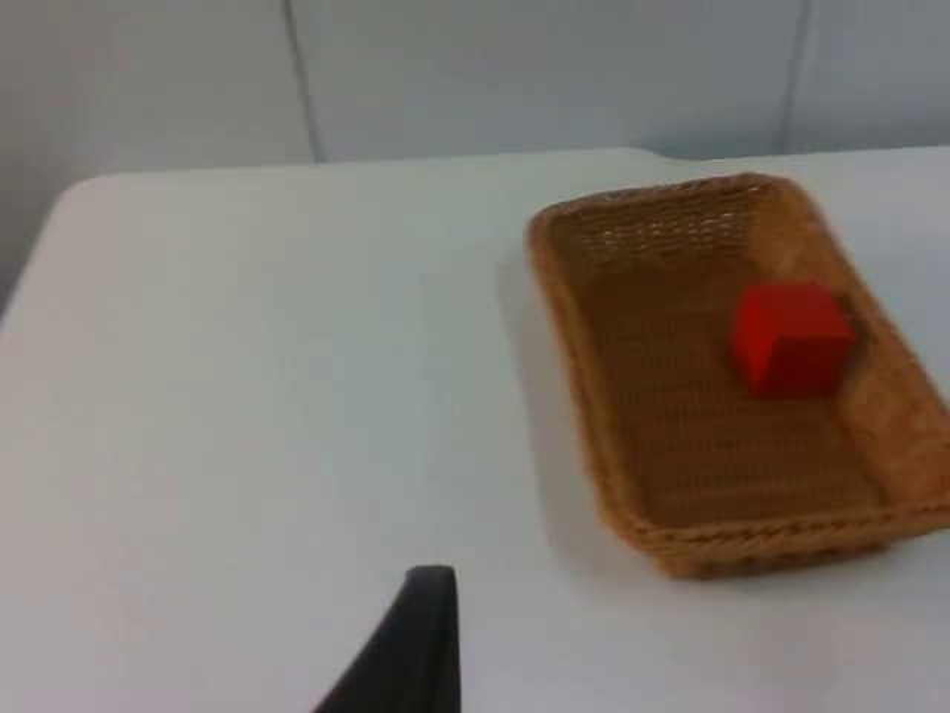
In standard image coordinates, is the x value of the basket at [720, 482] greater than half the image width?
yes
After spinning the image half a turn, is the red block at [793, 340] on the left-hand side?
yes
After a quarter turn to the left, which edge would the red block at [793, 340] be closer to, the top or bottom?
top
